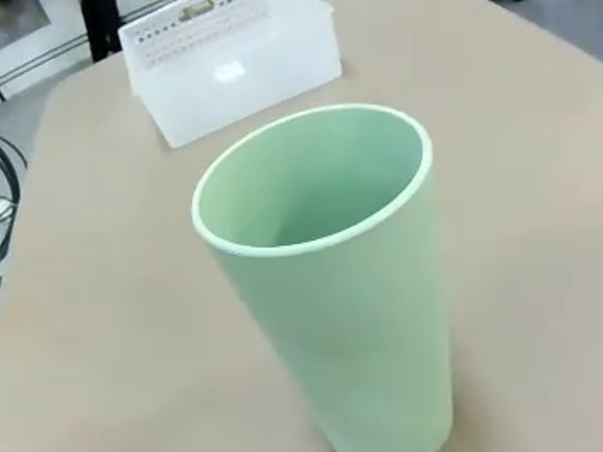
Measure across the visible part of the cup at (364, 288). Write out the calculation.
Physical span: about 7.3 cm
Endpoints: (242, 300), (442, 282)
Span in the image = sqrt((442 - 242)^2 + (300 - 282)^2) = 201 px
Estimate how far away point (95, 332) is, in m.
0.454
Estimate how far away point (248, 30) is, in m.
0.797
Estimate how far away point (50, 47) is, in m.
3.719
